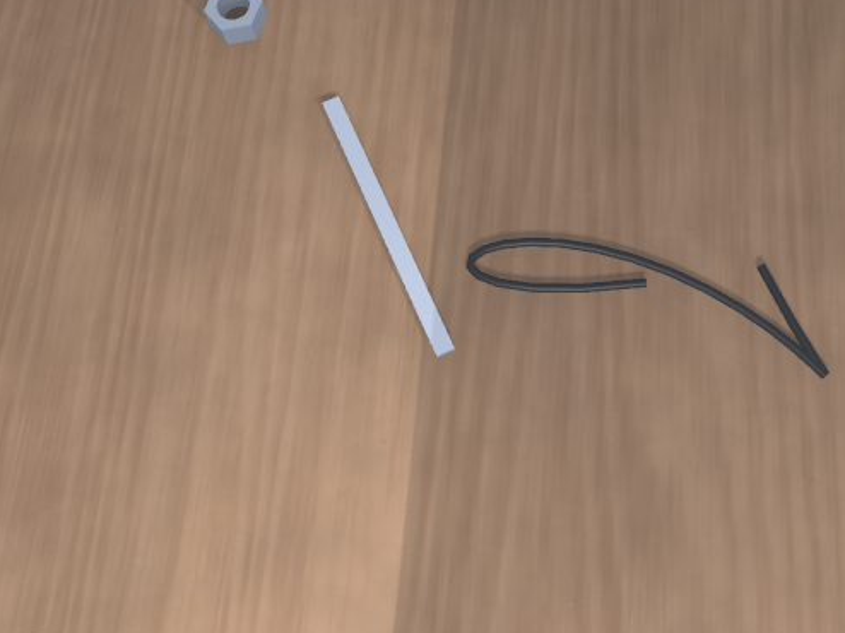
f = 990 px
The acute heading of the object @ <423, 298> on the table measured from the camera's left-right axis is 66°.
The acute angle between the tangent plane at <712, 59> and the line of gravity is 90°.
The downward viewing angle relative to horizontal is 74°.
